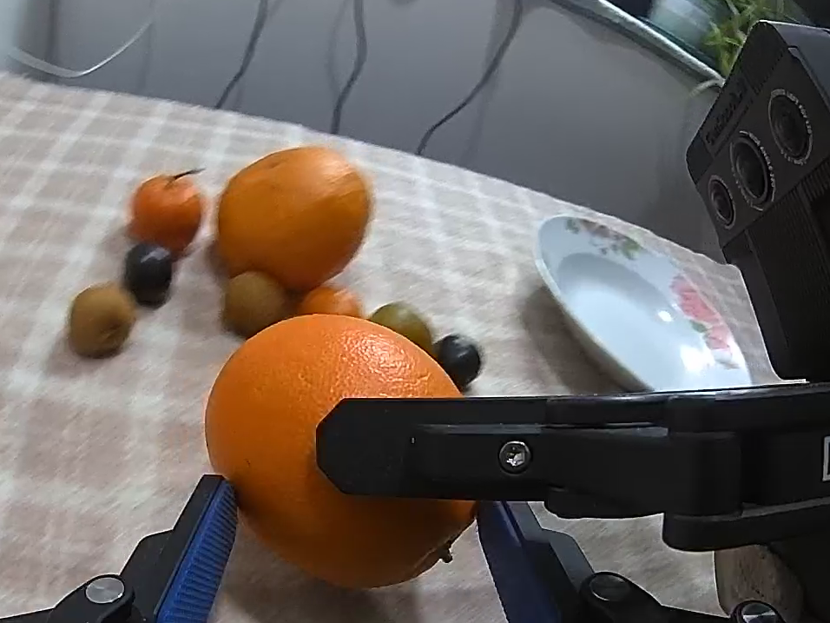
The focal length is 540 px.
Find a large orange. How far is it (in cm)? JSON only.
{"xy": [293, 215], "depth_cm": 21.4}
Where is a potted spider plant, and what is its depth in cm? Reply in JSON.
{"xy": [708, 3], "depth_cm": 48.8}
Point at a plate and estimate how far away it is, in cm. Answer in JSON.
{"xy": [626, 301], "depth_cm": 34.6}
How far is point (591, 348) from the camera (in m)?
0.264
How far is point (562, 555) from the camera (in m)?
0.087
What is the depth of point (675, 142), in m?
0.603
